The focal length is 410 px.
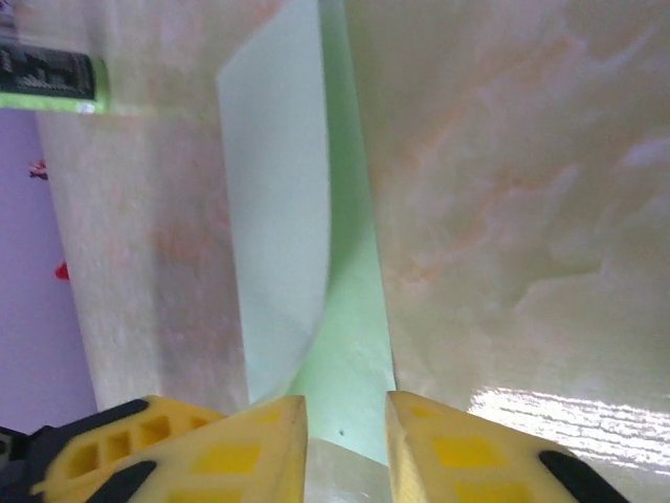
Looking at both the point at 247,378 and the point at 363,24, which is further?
the point at 247,378

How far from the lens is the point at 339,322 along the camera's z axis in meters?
0.185

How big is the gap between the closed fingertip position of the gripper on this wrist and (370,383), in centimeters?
8.7

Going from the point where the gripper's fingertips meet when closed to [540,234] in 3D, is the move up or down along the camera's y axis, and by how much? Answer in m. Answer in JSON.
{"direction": "up", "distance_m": 0.042}

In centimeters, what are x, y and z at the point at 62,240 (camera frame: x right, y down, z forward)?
(-41.7, -1.8, 61.1)

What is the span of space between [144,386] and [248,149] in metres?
0.321

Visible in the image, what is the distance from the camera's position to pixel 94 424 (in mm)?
144

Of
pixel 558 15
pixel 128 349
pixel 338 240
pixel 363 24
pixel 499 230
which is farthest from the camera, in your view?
pixel 128 349

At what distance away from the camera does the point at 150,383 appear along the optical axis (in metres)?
0.407

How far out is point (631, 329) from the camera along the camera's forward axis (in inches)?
4.10

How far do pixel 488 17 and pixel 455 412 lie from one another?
0.357 ft

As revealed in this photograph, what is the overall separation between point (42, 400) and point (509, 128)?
2.511ft

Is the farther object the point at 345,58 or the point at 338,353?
the point at 338,353

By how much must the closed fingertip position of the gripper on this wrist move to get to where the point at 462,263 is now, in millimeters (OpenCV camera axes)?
(40, -33, 44)

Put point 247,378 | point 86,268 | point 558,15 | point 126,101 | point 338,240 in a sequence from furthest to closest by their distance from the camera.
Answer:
point 86,268 → point 126,101 → point 247,378 → point 338,240 → point 558,15

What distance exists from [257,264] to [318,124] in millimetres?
89

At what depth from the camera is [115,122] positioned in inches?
14.08

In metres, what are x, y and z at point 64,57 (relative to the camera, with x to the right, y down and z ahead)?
(-0.227, -0.162, 0.335)

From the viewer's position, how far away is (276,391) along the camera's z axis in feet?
0.767

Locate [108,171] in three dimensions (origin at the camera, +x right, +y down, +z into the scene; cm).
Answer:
(-22.4, -7.9, 39.5)

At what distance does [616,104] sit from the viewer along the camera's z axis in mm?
99

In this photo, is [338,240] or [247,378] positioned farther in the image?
[247,378]

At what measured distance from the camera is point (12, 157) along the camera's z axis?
0.647 meters

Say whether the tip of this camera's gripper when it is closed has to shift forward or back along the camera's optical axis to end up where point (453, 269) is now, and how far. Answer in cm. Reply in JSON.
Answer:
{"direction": "forward", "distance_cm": 4.6}

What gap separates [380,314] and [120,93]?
1.005 ft

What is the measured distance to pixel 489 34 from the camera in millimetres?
118

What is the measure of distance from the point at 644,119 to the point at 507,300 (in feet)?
0.195
